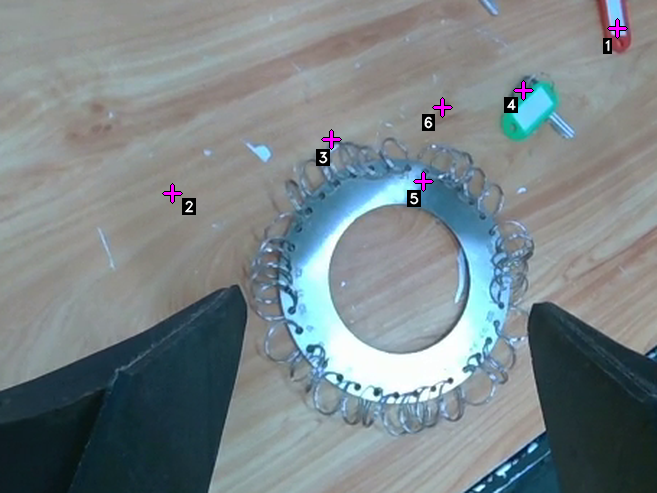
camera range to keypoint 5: 333 mm
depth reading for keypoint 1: 385 mm
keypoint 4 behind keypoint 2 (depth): 58 mm
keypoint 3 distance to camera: 329 mm
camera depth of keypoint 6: 348 mm
